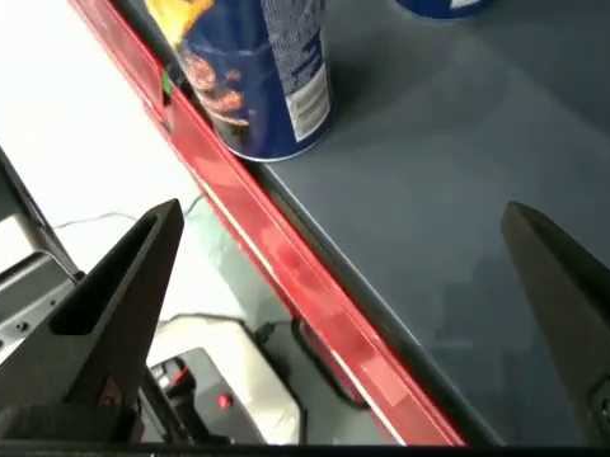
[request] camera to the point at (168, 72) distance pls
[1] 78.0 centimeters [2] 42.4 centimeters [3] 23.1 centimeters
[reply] 3
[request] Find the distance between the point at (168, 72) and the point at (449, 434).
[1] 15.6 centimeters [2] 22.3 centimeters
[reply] 2
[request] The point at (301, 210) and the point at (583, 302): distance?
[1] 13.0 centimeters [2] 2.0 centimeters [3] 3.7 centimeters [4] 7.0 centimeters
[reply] 1
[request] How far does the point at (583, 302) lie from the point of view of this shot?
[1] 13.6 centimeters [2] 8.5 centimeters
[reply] 2
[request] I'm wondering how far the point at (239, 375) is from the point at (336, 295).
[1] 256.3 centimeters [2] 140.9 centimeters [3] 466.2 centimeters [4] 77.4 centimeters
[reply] 4
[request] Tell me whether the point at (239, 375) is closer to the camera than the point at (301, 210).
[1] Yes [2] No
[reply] 2
